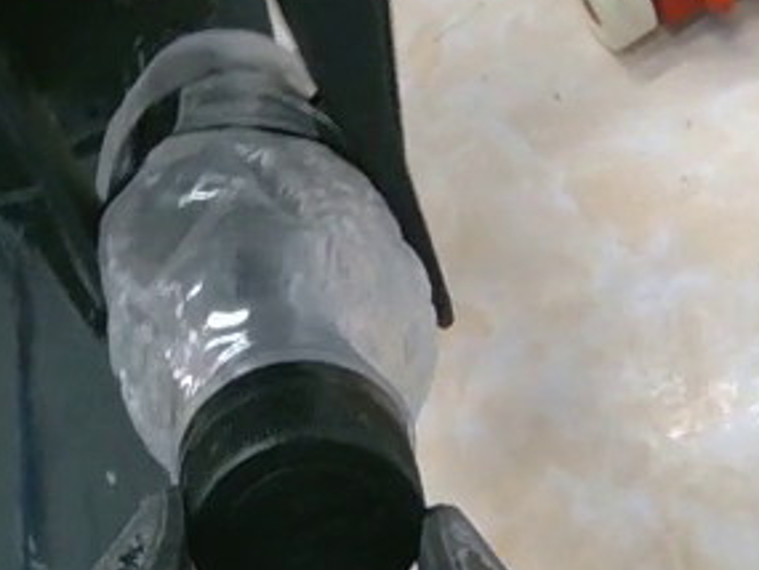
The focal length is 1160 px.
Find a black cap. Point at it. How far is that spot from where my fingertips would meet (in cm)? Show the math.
Where the fingertips would meet: pixel (316, 532), depth ≈ 14.9 cm
Black cap: pixel (302, 491), depth ≈ 13.3 cm
Forward = object depth − fingertip depth = 13.3 − 14.9 = -1.6 cm
Right of the fingertips ≈ -0.1 cm
Down from the fingertips ≈ -0.7 cm
Straight-line distance = √(forward² + right² + down²) = √((-1.6)² + (-0.1)² + (-0.7)²) = 1.7 cm
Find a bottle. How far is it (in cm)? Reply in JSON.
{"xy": [264, 273], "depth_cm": 15.9}
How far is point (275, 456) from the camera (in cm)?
13.2
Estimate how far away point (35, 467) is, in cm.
33.7
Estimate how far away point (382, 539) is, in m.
0.14
